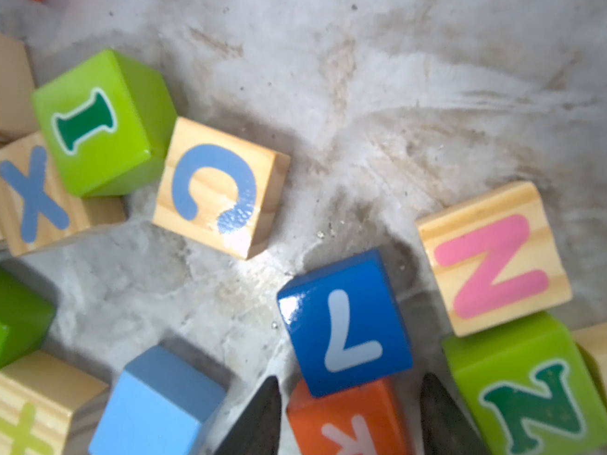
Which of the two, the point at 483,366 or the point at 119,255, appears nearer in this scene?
the point at 483,366

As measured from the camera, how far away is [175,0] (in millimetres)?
101

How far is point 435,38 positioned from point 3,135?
13.5 cm

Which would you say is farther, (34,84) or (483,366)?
(34,84)

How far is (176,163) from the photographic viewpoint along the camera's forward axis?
92 millimetres

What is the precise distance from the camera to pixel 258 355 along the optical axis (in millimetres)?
108

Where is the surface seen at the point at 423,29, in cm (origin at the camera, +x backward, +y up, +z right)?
(-8.2, 5.2, 3.4)

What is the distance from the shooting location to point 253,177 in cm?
8.6

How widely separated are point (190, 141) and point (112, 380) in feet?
0.289

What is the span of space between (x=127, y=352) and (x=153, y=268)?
3.1 centimetres

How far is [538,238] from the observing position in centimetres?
6.8

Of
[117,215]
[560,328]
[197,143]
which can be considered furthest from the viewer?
[117,215]

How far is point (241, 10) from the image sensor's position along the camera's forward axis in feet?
0.315

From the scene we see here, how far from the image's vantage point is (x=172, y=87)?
0.345ft

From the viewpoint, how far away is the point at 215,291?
0.358 feet

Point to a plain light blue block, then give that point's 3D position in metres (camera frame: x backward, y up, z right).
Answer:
(159,415), at (-0.102, -0.052, -0.041)

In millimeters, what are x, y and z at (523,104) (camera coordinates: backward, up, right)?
(-77, 32, 61)

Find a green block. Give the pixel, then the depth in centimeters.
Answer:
(529, 401), 6.9 centimeters

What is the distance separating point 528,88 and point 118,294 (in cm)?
14.3
